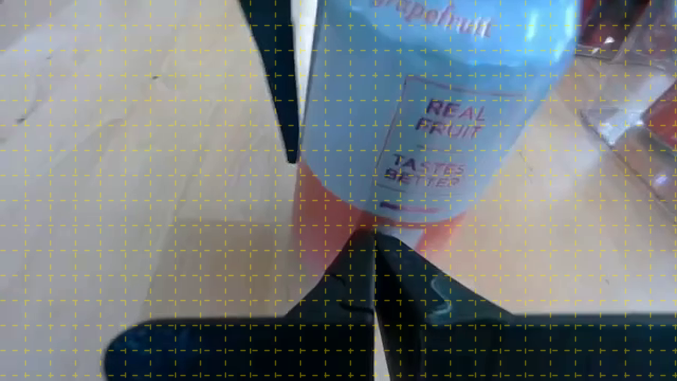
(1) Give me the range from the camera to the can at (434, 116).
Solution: 8.2 cm
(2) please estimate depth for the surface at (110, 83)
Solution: 23.3 cm
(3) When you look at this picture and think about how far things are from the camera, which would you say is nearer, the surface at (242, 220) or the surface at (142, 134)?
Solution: the surface at (242, 220)
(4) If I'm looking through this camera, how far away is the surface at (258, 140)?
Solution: 21.6 cm
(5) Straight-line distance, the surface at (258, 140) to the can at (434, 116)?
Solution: 15.3 cm
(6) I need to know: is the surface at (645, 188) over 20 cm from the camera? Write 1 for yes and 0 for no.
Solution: 1
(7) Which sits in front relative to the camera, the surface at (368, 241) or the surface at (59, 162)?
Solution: the surface at (368, 241)
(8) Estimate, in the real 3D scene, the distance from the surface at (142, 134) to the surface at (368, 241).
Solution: 17.1 cm
